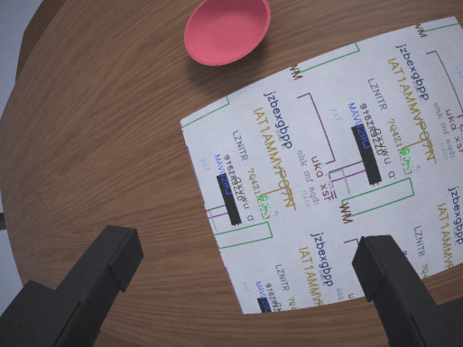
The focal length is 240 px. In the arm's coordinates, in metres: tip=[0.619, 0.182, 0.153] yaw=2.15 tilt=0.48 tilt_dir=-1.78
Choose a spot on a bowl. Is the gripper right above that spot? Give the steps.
Bowl: pixel (226, 26)
Going straight down, the gripper lands at: (298, 200)
Offset right in the picture: about -0.070 m
Offset up in the picture: about 0.164 m
Picture right, in the arm's axes = (cos(yaw), sin(yaw)) = (cos(2.15), sin(2.15)) = (-0.547, 0.837)
Picture up, in the arm's axes = (-sin(yaw), cos(yaw)) = (-0.837, -0.547)
Move = offset right * picture right + offset up * picture up = -0.070 * (-0.547, 0.837) + 0.164 * (-0.837, -0.547) = (-0.099, -0.148) m
Goal = tip + move = (0.619, 0.182) + (-0.099, -0.148) = (0.520, 0.034) m
Length of the move = sqrt((-0.099)^2 + (-0.148)^2) = 0.178 m
Lined up (within 0.02 m)? 0.178 >= 0.02, so no
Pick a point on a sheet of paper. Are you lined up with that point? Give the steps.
Sheet of paper: pixel (355, 166)
Going straight down, the gripper lands at: (298, 200)
Offset right in the picture: about 0.045 m
Offset up in the picture: about 0.030 m
Picture right, in the arm's axes = (cos(yaw), sin(yaw)) = (cos(2.15), sin(2.15)) = (-0.547, 0.837)
Picture up, in the arm's axes = (-sin(yaw), cos(yaw)) = (-0.837, -0.547)
Move = offset right * picture right + offset up * picture up = 0.045 * (-0.547, 0.837) + 0.030 * (-0.837, -0.547) = (-0.050, 0.021) m
Goal = tip + move = (0.619, 0.182) + (-0.050, 0.021) = (0.569, 0.203) m
Length of the move = sqrt((-0.050)^2 + 0.021^2) = 0.054 m
Lined up (within 0.02 m)? 0.054 >= 0.02, so no
